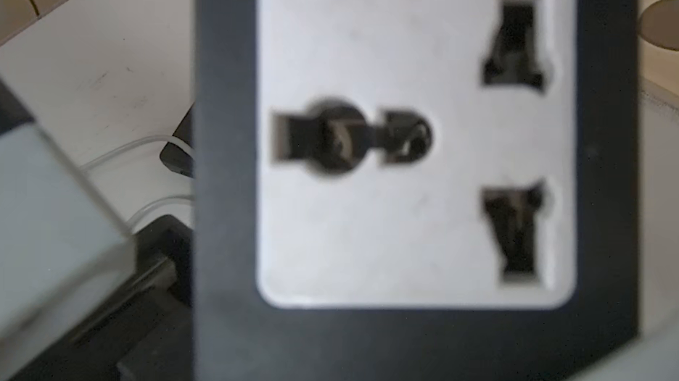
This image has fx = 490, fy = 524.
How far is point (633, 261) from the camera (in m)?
0.06
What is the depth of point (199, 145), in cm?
5.6
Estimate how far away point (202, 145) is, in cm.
5.6
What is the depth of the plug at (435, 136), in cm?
5.6
